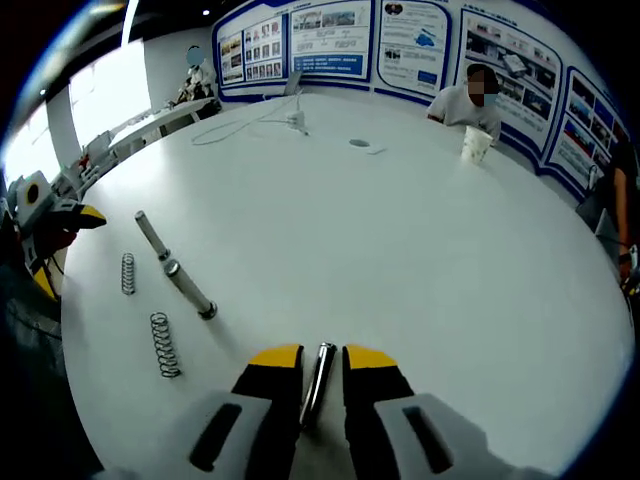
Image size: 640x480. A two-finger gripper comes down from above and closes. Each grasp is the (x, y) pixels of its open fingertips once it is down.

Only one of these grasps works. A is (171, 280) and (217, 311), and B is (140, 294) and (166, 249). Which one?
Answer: A

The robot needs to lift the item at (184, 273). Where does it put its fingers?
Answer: [[163, 305], [224, 279]]

